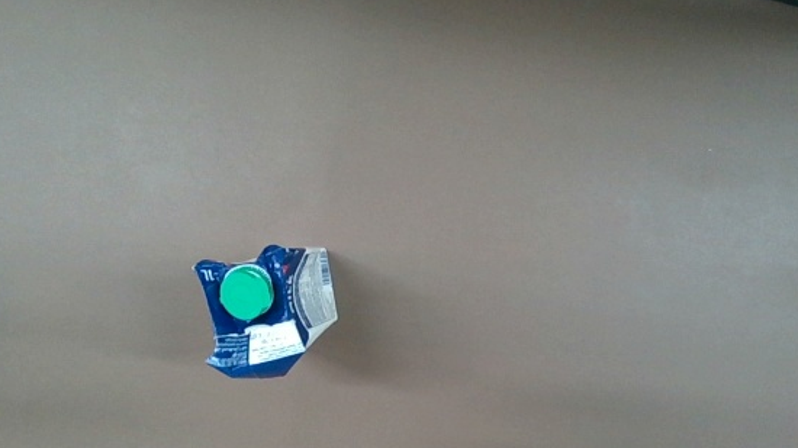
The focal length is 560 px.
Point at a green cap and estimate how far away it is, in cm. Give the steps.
Position in the image: (248, 283)
Edge pixels: (246, 264), (246, 321)
Size in pixels = 321 − 264 = 57 px
Actual size ≈ 3.5 cm
Distance from the camera = focal length × actual size ÷ size in pixels = 560 × 3.5 ÷ 57 = 34.4 cm
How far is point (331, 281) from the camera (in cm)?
52.3
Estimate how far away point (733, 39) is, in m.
0.516
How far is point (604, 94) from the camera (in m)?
0.522
